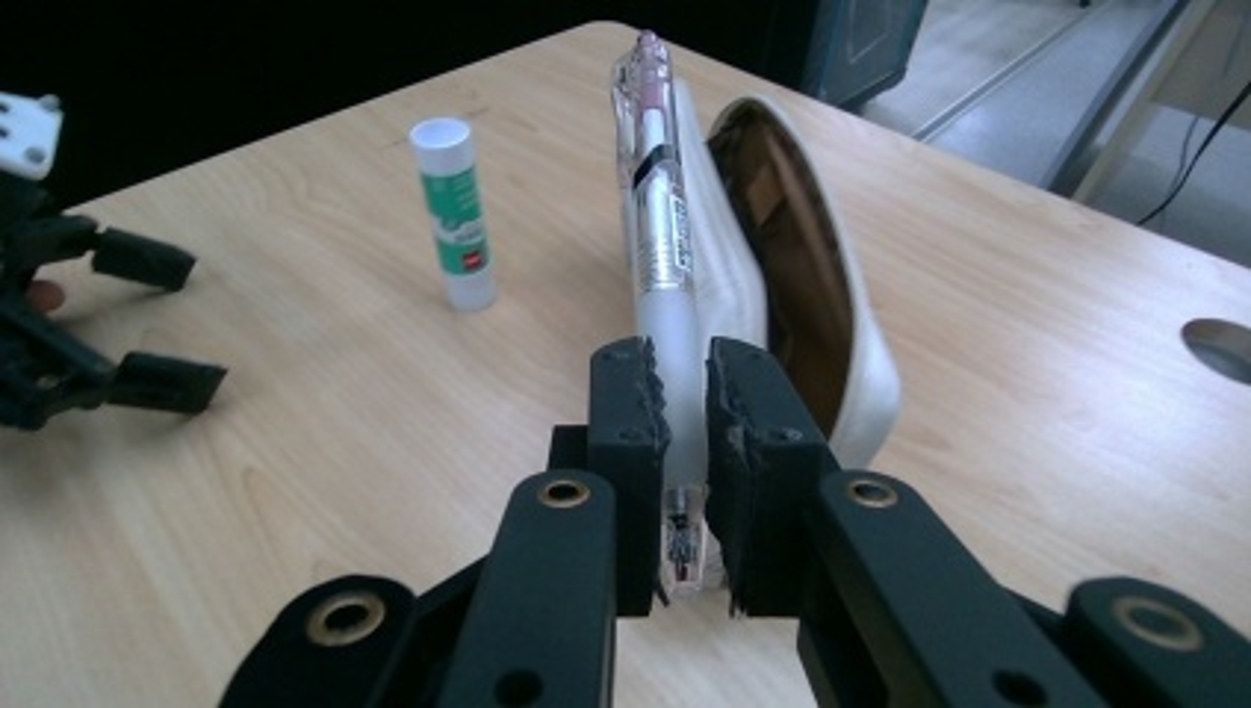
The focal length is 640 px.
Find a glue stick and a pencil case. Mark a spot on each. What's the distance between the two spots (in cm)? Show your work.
Glue stick: pixel (441, 137), depth ≈ 27.4 cm
Pencil case: pixel (792, 311), depth ≈ 23.9 cm
Gap across the image ≈ 16.0 cm
Depth gap = 27.4 - 23.9 = 3.5 cm
Distance = √(gap across the image² + depth gap²) = √(16.0² + 3.5²) = 16.4 cm
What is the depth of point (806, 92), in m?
1.46
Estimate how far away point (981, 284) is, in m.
0.36
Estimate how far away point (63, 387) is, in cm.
23.4
